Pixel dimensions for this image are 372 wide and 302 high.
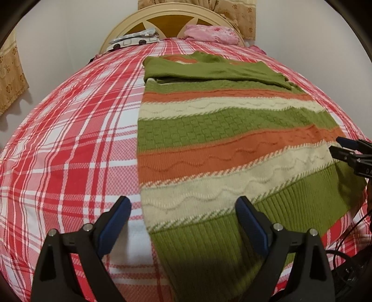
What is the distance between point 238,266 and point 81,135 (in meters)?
0.235

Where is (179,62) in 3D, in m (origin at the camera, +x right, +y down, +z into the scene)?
(-0.008, -0.279, 0.345)

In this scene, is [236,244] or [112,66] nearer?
[236,244]

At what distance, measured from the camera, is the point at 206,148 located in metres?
0.139

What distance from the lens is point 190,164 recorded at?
0.128m

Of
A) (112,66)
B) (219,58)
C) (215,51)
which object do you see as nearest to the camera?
(219,58)

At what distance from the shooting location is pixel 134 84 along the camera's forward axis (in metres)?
0.275

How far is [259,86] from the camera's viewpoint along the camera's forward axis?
9.09 inches

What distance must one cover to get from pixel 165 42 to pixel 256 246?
1381mm

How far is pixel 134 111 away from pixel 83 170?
0.357 feet

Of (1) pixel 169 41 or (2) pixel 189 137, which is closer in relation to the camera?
(2) pixel 189 137

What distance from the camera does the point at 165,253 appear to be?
8.7cm

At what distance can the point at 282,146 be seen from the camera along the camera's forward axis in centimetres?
13.0

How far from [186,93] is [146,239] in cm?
20.8

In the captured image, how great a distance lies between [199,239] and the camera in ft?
0.304

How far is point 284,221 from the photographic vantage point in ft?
0.307

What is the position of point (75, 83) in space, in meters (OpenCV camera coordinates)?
(-0.428, -0.301, 0.388)
